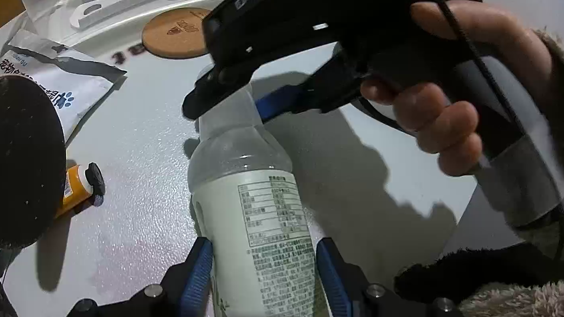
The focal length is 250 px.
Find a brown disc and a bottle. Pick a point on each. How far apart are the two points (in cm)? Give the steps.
Brown disc: pixel (174, 34), depth ≈ 21.4 cm
Bottle: pixel (269, 303), depth ≈ 9.9 cm
Offset in the image plane ≈ 23.0 cm
Depth offset = 21.4 - 9.9 = 11.5 cm
Straight-line distance = sqrt(offset in the image plane^2 + depth offset^2) = sqrt(23.0^2 + 11.5^2) = 25.7 cm
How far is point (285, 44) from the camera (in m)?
0.098
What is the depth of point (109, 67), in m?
0.175
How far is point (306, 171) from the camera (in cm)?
19.7
